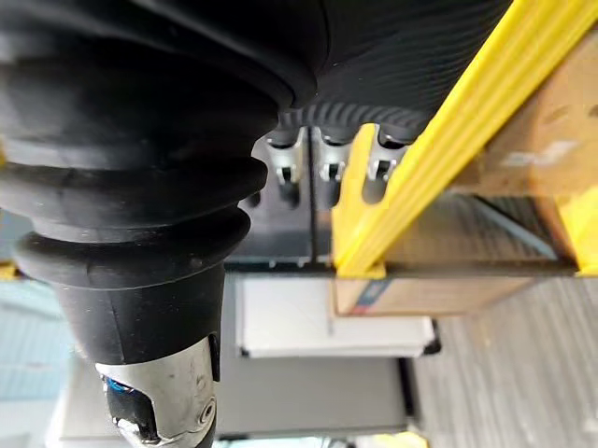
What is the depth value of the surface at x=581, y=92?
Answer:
Looking through the camera, the surface at x=581, y=92 is about 37.2 cm away.
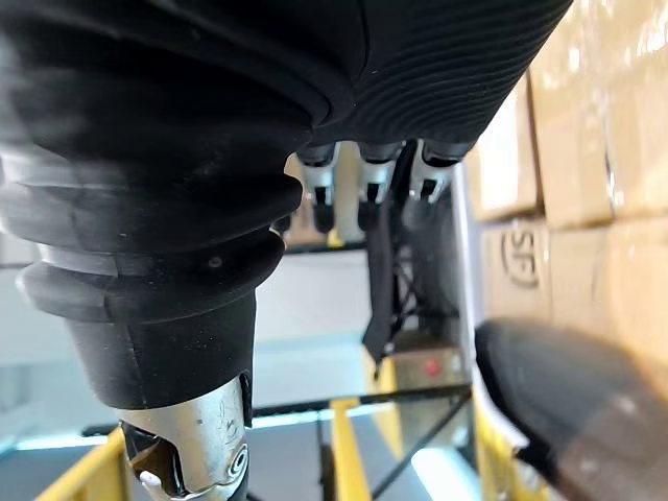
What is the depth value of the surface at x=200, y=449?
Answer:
Looking through the camera, the surface at x=200, y=449 is about 7.9 cm away.
